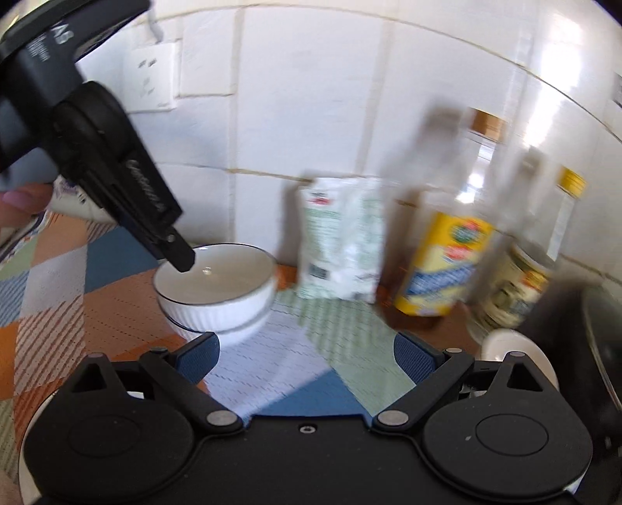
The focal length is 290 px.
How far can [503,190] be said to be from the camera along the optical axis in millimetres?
296

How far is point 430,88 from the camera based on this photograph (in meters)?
0.25

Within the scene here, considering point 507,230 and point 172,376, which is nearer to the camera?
point 172,376

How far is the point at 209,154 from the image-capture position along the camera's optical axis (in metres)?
0.34

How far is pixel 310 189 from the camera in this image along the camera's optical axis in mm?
310

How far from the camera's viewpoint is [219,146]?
328 millimetres

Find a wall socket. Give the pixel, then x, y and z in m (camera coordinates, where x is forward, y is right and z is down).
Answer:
(152, 76), at (0.271, -0.195, -0.242)

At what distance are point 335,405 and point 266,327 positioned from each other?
0.11 m

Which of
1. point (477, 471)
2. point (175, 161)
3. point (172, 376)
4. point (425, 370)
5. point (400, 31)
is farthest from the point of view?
point (175, 161)

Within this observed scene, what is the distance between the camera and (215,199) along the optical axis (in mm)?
373

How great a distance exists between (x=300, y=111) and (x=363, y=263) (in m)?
0.19

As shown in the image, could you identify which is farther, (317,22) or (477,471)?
(317,22)

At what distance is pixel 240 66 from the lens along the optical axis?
0.27 m

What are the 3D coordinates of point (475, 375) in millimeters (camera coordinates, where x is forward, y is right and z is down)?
(80, 53, 34)

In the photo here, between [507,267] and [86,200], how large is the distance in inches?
25.55

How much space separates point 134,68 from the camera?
26.3cm

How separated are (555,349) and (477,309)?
5.52 inches

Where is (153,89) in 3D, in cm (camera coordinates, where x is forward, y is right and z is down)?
(28.3, -19.6, -22.8)
